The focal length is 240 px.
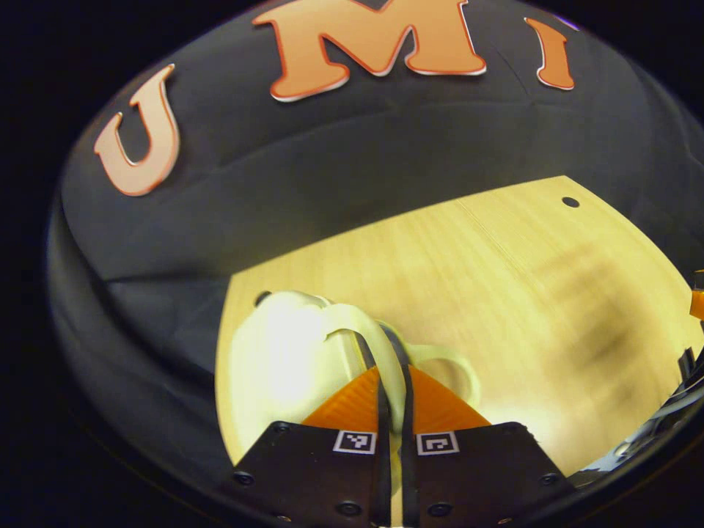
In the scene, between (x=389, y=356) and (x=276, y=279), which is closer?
(x=389, y=356)

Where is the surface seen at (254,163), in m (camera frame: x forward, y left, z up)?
(0.364, 0.185, 0.202)

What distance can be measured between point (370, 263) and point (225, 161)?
0.40 metres

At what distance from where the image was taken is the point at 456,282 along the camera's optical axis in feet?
1.33

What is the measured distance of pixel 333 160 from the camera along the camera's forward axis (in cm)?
39.1

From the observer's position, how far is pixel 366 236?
0.59 meters

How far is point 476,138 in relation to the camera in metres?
0.37

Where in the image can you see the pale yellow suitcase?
[279,360]

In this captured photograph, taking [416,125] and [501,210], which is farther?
[501,210]

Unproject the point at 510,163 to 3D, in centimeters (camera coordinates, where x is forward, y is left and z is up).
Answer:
(42.0, -36.7, 28.5)

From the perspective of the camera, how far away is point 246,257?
0.57m

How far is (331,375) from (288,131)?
39.1 cm

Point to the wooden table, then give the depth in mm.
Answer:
[514,292], 337 mm

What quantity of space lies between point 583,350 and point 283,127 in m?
0.63

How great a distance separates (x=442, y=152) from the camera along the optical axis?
0.40 metres

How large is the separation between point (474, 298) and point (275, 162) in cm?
44.8

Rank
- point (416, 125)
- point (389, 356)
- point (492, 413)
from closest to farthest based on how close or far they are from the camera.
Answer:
point (389, 356)
point (492, 413)
point (416, 125)

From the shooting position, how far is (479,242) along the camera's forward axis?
45.1cm

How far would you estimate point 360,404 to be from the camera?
9.3 centimetres
